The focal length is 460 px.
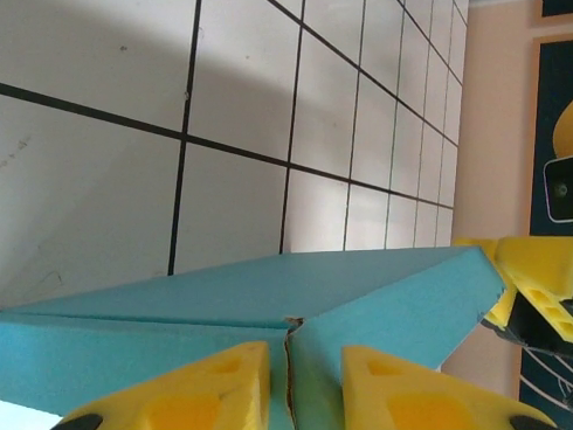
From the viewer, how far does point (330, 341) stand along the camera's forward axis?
105 mm

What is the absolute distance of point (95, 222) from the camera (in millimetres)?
197

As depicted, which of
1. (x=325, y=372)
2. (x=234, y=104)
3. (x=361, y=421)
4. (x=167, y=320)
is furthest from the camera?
(x=234, y=104)

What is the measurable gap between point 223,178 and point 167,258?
0.058 meters

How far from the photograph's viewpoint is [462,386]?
7.2 cm

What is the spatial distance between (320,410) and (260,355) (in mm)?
21

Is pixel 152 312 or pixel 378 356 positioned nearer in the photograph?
pixel 378 356

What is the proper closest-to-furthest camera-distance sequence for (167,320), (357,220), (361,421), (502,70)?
(361,421)
(167,320)
(357,220)
(502,70)

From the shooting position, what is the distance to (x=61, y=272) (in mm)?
186

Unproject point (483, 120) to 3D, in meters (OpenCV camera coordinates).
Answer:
(0.328, -0.157, 0.756)

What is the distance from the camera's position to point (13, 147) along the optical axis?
0.545 ft

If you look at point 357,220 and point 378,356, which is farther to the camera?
point 357,220

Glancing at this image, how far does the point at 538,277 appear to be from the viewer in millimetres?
230

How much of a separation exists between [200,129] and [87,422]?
197mm

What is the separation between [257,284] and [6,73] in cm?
11.7

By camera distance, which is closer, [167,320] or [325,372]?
[325,372]

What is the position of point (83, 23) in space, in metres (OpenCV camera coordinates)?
(-0.082, -0.077, 0.184)

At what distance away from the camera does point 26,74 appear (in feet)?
0.550

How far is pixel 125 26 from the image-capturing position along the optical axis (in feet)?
0.658

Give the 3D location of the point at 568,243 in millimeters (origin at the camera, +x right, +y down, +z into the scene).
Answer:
(142, 14, 228)

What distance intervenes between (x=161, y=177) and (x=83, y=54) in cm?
6.5

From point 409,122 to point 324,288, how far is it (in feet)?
1.392

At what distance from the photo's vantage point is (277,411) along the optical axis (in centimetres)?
9.7
